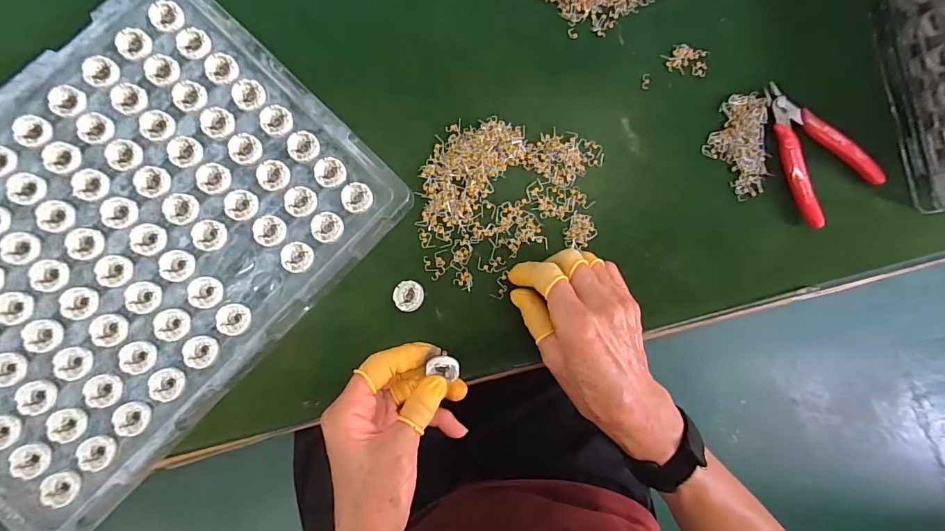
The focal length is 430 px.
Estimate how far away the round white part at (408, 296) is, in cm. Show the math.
Opposite edges: (392, 296), (424, 296)
Actual size across the line of sight ≈ 2.5 cm
Size in pixels = 424 − 392 = 32 px
Depth = focal length × actual size / size in pixels = 430 × 2.5 / 32 = 33.6 cm
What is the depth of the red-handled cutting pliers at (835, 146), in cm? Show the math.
Opposite edges: (770, 82), (821, 227)
Actual size across the line of sight ≈ 13.2 cm
Size in pixels = √((821 − 770)² + (227 − 82)²) = 154 px
Depth = focal length × actual size / size in pixels = 430 × 13.2 / 154 = 36.9 cm
